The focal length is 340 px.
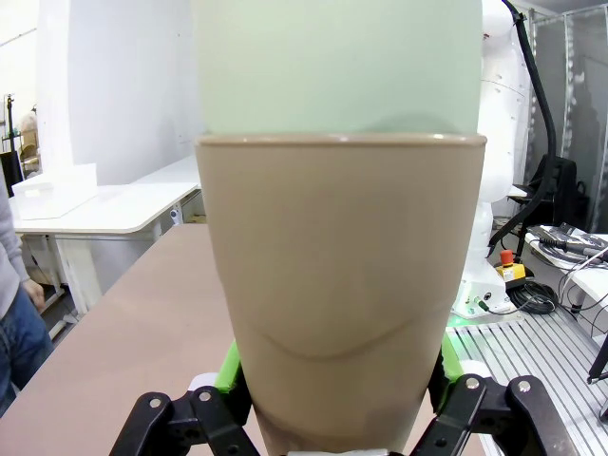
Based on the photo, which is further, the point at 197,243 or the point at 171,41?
the point at 171,41

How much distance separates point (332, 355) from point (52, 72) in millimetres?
2168

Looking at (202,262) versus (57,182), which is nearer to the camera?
(202,262)

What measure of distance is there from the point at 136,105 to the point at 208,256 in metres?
2.069

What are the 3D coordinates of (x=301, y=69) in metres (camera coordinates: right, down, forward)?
(-0.001, -0.032, 0.062)

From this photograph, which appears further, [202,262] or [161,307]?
[202,262]

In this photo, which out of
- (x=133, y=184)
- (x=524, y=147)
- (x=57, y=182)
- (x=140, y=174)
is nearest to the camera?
(x=57, y=182)

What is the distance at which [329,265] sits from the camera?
0.071 metres

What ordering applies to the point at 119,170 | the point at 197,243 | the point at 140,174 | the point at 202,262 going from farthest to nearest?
the point at 140,174
the point at 119,170
the point at 197,243
the point at 202,262

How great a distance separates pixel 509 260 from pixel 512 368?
36.5 centimetres

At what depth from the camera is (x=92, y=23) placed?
1540mm

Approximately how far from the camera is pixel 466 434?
0.074 m

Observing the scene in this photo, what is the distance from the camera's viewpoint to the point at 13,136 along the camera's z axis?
1.683 m

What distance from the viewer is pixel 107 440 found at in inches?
11.69

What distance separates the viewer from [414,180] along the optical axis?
6.4 cm

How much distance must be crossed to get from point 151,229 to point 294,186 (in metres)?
1.167

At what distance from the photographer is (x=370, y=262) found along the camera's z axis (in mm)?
71

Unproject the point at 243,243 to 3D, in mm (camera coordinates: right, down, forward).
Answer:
(-14, 2, 76)

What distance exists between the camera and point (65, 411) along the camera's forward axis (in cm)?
32.0

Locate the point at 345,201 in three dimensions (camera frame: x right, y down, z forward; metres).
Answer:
(0.008, -0.006, 0.065)

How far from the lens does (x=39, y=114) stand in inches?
58.86

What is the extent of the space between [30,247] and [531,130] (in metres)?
4.978

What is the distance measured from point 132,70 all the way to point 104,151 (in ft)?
2.349
